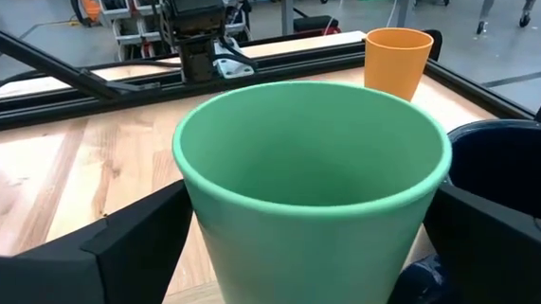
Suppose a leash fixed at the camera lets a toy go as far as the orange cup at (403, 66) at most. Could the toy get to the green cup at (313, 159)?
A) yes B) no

A

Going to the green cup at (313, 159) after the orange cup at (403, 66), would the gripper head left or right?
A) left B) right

A

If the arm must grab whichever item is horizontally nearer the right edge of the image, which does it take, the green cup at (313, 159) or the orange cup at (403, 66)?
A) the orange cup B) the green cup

A

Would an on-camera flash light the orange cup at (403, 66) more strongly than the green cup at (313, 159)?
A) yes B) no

B

